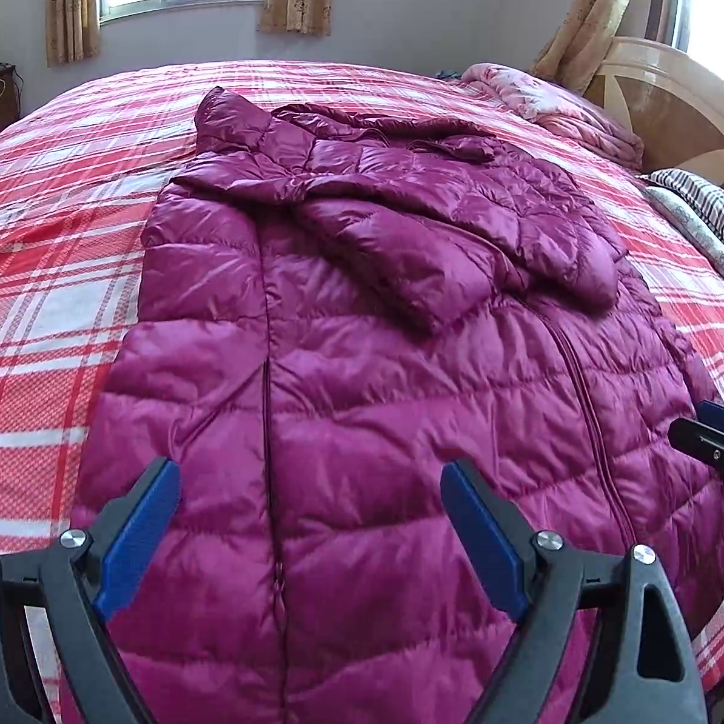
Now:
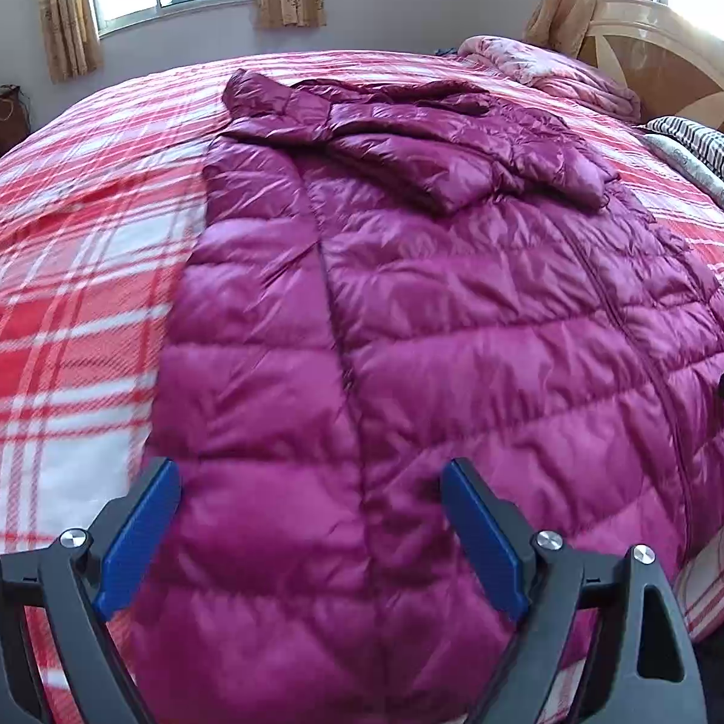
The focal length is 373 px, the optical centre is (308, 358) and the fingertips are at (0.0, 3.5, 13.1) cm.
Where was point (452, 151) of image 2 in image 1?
[449, 238]
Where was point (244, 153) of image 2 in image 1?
[195, 212]
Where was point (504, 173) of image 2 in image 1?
[508, 268]
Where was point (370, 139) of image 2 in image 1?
[350, 211]
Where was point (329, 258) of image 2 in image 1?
[275, 392]
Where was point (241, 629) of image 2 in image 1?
out of view
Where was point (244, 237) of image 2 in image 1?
[174, 357]
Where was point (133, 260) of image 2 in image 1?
[57, 348]
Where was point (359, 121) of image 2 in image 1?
[341, 180]
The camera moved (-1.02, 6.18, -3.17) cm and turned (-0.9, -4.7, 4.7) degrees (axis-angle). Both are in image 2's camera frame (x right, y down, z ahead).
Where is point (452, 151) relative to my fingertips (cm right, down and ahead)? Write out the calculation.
Match in image 1: (449, 238)
Lens distortion: too large to triangulate
Estimated depth ≈ 19.8 cm
Right of the camera ≈ 9.1 cm
Down from the camera ≈ -13.1 cm
From the fingertips = (right, down, depth) - fingertips = (9.1, -13.1, 19.8) - (0.0, 3.5, 13.1) = (9.1, -16.6, 6.7) cm
Is that point where the fingertips would close? no
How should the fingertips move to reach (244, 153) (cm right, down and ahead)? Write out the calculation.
Match in image 1: (195, 212)
Lens distortion: too large to triangulate
Estimated depth ≈ 22.7 cm
Right of the camera ≈ -4.4 cm
Down from the camera ≈ -14.1 cm
From the fingertips = (right, down, depth) - fingertips = (-4.4, -14.1, 22.7) - (0.0, 3.5, 13.1) = (-4.4, -17.6, 9.6) cm
Is that point where the fingertips would close? no
